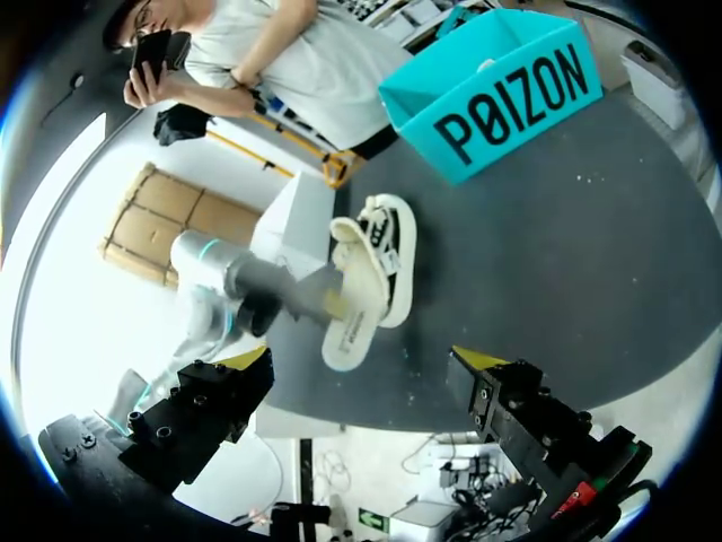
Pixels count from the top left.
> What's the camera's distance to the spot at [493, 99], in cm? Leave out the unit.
24.0
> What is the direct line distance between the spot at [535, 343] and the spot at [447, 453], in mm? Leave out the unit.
858
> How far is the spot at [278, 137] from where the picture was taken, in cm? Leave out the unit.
200.4
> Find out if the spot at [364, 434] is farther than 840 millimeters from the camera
yes
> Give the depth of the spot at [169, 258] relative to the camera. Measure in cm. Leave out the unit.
118.8
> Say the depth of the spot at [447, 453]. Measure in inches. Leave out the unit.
28.1
